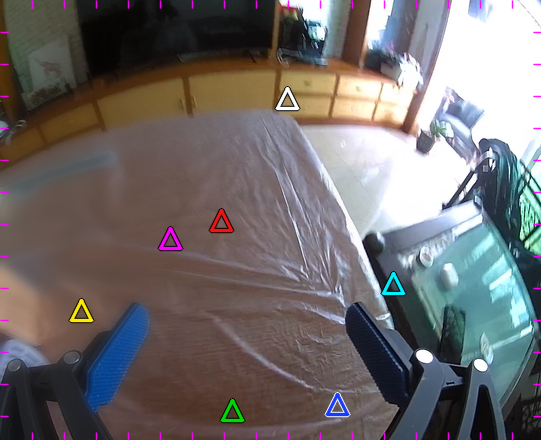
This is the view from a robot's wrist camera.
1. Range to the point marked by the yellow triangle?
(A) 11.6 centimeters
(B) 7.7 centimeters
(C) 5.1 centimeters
A
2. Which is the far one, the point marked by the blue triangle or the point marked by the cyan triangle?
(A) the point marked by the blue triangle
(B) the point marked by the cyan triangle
B
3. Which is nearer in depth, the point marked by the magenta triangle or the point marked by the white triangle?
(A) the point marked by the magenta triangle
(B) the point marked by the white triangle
A
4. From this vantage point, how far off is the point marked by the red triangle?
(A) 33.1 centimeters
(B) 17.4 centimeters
B
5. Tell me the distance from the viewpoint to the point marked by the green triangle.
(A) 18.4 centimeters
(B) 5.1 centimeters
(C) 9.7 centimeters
C
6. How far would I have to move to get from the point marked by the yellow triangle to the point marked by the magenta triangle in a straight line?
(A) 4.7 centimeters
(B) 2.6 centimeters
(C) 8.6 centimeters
C
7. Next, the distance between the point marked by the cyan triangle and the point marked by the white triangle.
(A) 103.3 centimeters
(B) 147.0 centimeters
B
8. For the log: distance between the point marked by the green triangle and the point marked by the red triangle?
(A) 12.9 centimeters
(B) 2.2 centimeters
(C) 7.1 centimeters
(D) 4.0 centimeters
A
